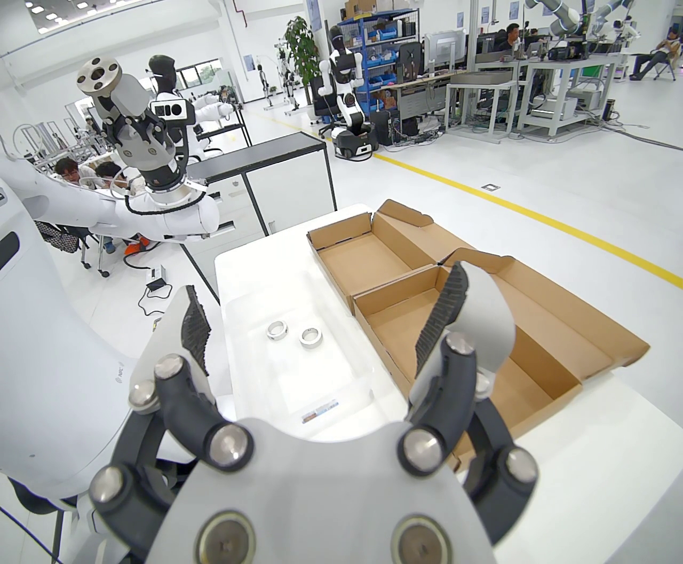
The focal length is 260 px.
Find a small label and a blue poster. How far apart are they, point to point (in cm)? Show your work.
Small label: at (333, 404), depth: about 44.4 cm
Blue poster: at (316, 16), depth: about 426.2 cm
Gap across the image: about 471.3 cm
Depth gap = 426.2 - 44.4 = 381.8 cm
Straight-line distance = sqrt(gap across the image^2 + depth gap^2) = sqrt(471.3^2 + 381.8^2) = 606.5 cm
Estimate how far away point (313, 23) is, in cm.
437.2
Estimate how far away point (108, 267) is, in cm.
246.5
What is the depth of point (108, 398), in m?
0.349
